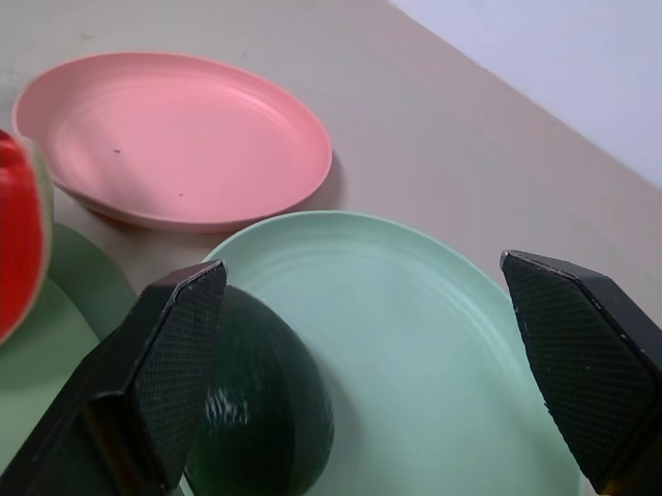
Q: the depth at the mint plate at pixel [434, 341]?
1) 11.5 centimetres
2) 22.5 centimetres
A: 2
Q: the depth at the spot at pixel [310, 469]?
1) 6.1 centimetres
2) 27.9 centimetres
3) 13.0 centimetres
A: 3
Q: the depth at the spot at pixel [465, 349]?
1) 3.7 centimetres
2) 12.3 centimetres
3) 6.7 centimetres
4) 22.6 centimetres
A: 4
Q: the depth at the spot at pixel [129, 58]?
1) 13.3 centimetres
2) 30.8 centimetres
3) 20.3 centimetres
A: 2
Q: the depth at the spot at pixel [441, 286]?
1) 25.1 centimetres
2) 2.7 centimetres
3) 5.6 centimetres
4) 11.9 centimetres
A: 1
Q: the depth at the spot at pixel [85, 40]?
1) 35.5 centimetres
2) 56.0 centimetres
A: 1
